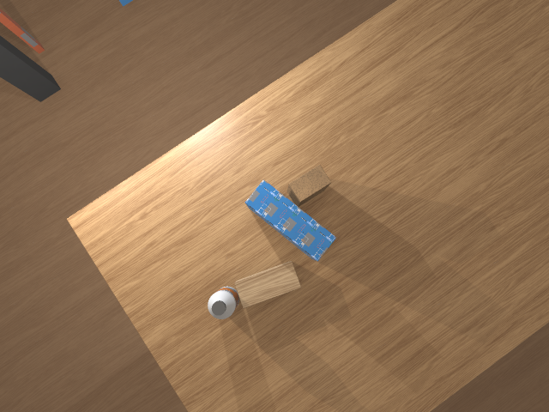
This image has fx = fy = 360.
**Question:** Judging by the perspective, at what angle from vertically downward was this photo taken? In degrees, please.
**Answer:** About 6 degrees.

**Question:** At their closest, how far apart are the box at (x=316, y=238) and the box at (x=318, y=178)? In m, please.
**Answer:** About 0.012 m.

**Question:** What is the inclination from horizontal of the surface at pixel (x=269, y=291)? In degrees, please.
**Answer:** About 0 degrees.

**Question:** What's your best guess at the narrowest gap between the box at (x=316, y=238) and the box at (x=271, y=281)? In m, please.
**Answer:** About 0.037 m.

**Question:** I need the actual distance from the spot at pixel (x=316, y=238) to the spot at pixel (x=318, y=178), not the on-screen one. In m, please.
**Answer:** About 0.135 m.

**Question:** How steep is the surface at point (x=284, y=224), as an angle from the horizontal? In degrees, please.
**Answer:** About 0 degrees.

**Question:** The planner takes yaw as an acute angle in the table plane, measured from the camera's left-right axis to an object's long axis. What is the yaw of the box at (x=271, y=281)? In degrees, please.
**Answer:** About 20 degrees.

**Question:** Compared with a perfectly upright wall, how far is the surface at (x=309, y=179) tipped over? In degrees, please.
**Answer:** About 90 degrees.

